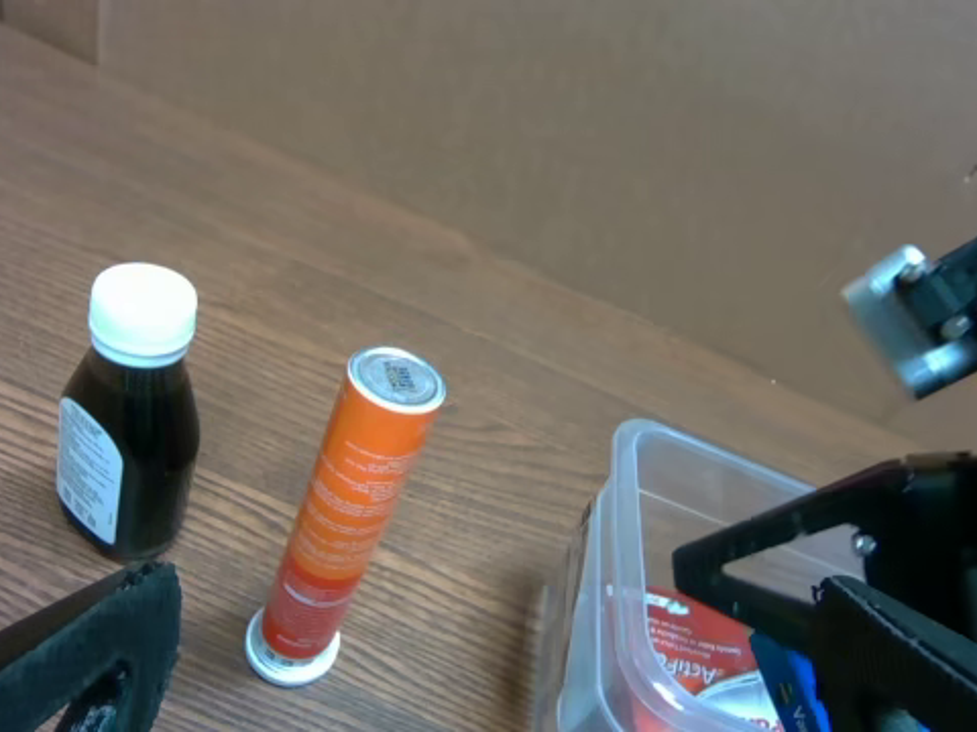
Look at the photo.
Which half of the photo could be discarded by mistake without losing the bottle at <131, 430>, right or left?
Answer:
Right
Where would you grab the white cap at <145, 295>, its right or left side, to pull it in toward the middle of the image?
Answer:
Right
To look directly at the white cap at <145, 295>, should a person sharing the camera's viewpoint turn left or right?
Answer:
Left
